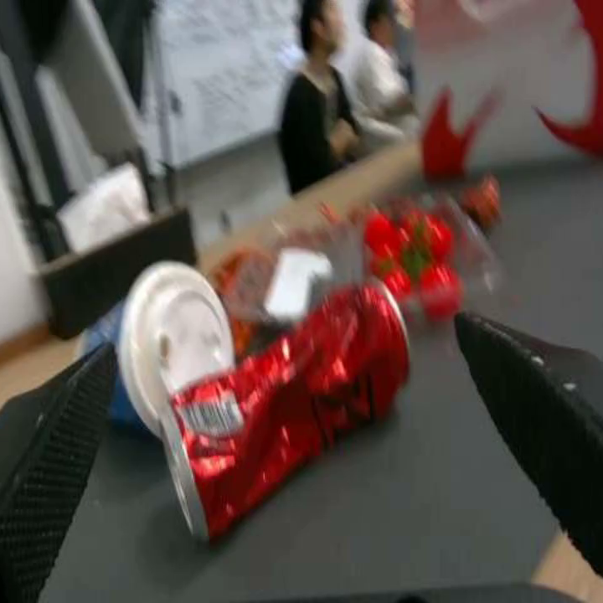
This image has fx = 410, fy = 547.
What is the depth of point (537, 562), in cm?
15.1
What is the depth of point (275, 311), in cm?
32.9
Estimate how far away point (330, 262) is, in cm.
40.3
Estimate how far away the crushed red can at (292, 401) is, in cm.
19.2
